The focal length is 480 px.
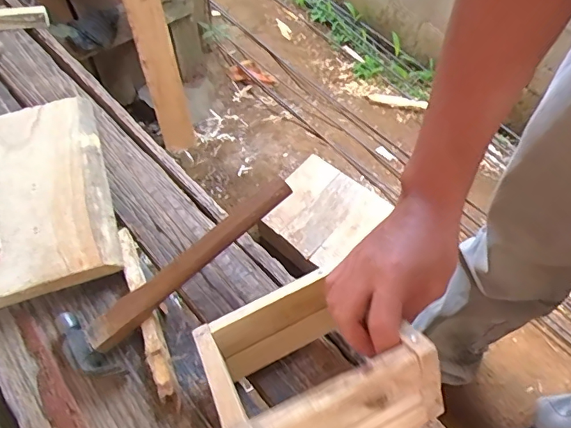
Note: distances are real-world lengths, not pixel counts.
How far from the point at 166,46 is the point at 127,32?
0.146m

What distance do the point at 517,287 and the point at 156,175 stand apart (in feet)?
1.625

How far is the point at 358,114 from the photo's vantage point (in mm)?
1608

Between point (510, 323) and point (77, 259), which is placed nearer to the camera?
point (77, 259)

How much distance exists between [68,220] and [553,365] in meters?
1.004

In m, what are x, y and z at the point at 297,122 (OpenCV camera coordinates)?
(0.037, -0.297, 1.567)

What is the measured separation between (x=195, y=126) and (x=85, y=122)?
0.855 metres

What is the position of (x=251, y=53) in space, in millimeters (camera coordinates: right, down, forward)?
(-129, -609, 1816)

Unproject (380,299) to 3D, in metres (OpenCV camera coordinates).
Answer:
(0.071, 0.063, 0.361)

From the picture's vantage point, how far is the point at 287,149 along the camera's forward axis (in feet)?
4.465

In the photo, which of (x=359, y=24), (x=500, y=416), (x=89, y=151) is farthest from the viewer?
(x=359, y=24)

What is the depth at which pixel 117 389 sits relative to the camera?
45.9 cm

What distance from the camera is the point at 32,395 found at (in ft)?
1.496

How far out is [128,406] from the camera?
44.8cm

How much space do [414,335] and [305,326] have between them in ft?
0.448

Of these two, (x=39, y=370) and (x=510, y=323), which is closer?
(x=39, y=370)

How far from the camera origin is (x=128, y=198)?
0.605 meters

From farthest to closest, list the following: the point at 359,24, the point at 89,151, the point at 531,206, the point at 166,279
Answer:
the point at 359,24 → the point at 89,151 → the point at 531,206 → the point at 166,279

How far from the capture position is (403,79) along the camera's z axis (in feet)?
5.548

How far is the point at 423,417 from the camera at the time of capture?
35.7 centimetres

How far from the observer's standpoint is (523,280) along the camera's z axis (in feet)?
2.047

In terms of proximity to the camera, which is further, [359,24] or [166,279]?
[359,24]

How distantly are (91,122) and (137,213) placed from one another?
18.3cm
